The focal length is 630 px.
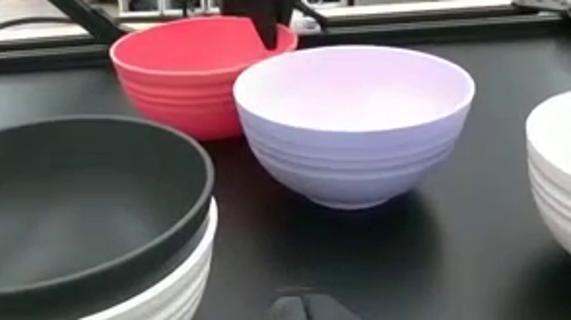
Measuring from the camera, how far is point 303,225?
1.265ft

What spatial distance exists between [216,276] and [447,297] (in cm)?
12.3

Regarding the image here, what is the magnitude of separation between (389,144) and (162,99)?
194 millimetres

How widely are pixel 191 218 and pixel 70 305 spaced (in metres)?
0.056

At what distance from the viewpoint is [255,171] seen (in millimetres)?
448

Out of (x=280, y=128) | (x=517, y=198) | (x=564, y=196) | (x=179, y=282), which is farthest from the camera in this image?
(x=517, y=198)

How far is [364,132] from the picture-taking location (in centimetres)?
33.3

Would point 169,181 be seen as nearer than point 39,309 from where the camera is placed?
No

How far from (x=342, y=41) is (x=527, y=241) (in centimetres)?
37.8

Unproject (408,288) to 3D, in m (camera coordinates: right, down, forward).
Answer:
(0.064, 0.067, 0.330)

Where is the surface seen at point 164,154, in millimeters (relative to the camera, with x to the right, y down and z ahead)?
(-60, -3, 309)

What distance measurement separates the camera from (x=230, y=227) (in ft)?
1.265

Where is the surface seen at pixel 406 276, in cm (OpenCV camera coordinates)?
(6.4, 6.3, 34.0)

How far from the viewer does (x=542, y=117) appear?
349 mm

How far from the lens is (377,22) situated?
73.0 cm

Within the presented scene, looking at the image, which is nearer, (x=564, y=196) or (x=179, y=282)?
(x=179, y=282)

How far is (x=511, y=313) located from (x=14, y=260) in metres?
0.246

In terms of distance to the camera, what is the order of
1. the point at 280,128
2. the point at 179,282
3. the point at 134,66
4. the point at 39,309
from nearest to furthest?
1. the point at 39,309
2. the point at 179,282
3. the point at 280,128
4. the point at 134,66

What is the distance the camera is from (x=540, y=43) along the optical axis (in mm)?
668

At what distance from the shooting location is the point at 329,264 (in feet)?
1.151

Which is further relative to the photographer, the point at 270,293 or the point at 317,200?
the point at 317,200

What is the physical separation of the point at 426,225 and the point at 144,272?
0.206 metres

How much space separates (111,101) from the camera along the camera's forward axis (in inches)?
22.68
